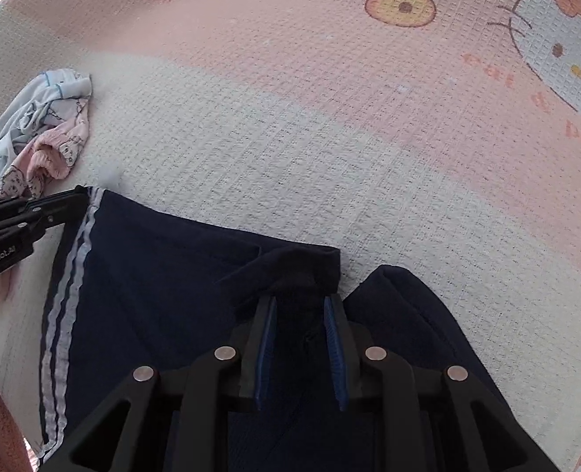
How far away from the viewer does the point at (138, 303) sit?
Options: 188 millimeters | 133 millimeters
133 millimeters
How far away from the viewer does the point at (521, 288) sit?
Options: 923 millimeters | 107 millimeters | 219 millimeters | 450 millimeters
107 millimeters
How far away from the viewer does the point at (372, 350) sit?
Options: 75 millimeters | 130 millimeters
75 millimeters
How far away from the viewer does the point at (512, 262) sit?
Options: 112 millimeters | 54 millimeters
112 millimeters
